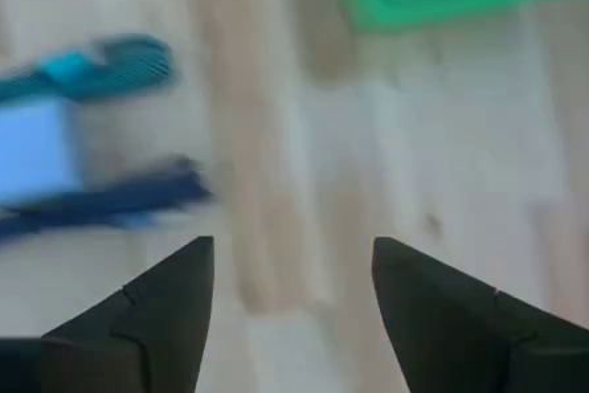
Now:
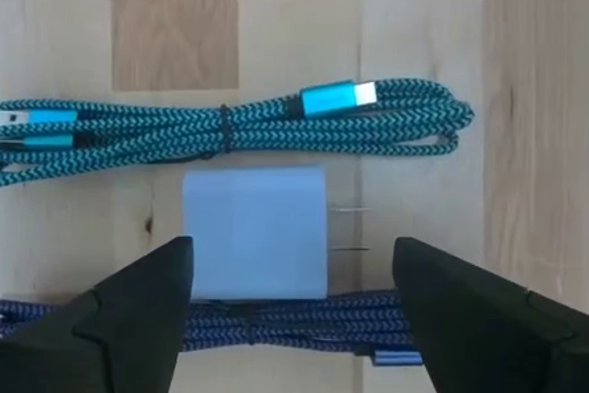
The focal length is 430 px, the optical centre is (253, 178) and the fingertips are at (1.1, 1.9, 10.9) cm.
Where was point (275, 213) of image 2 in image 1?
[32, 134]
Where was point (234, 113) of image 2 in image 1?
[7, 84]
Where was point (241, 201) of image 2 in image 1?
[8, 131]
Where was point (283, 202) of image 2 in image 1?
[37, 126]
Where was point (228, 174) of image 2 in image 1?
out of view
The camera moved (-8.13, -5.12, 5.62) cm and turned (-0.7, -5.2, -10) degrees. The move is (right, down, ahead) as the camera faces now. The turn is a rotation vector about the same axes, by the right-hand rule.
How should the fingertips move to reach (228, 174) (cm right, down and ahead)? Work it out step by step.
Same point in image 1: out of view, so can't triangulate
Estimated depth ≈ 13.2 cm
Right of the camera = (x - centre x) · depth / focal length = (228 - 253) · 13.2 / 430 = -0.8 cm
Down from the camera = (y - centre y) · depth / focal length = (174 - 178) · 13.2 / 430 = -0.1 cm
Offset = (right, down, depth) - fingertips = (-0.8, -0.1, 13.2) - (1.1, 1.9, 10.9) = (-1.9, -2.0, 2.3) cm
Would the fingertips close on that exact spot? no
